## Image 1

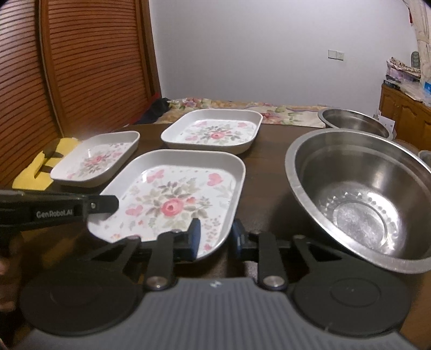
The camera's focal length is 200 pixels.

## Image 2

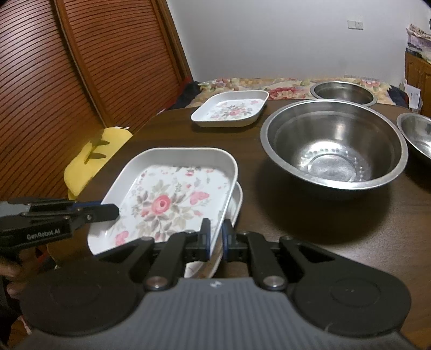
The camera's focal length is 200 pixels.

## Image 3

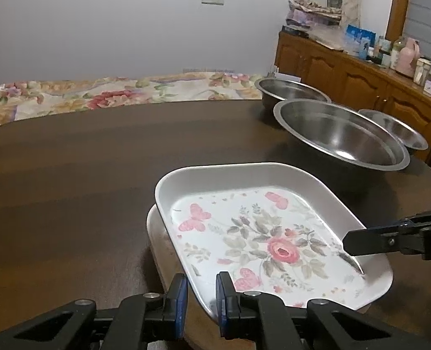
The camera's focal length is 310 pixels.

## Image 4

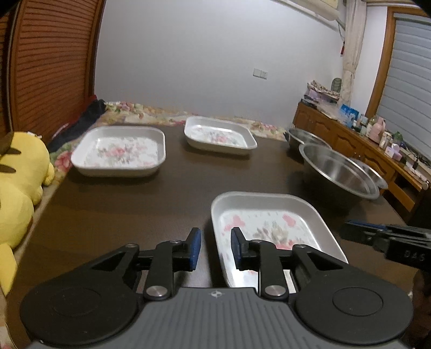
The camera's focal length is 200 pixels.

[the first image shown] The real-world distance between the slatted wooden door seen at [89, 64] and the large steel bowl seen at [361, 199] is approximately 1.08 metres.
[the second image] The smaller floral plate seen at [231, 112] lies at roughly 0.40 metres from the camera.
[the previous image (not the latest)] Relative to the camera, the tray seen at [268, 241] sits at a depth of 0.21 metres.
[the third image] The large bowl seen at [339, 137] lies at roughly 0.41 metres from the camera.
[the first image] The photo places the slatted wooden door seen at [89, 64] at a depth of 0.69 metres.
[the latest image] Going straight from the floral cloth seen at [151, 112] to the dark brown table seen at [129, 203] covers 1.26 metres.
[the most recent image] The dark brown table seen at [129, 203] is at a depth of 0.22 metres.
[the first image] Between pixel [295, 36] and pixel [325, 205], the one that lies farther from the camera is pixel [295, 36].
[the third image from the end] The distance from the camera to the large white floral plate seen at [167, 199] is 0.20 metres.
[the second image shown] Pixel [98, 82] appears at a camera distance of 0.76 metres.
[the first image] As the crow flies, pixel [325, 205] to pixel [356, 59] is 2.13 metres.
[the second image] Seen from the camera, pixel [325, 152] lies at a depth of 0.24 metres.
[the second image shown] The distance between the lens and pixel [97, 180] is 0.37 metres.
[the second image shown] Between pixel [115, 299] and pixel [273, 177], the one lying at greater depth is pixel [273, 177].
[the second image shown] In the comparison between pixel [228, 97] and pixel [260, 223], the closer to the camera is pixel [260, 223].
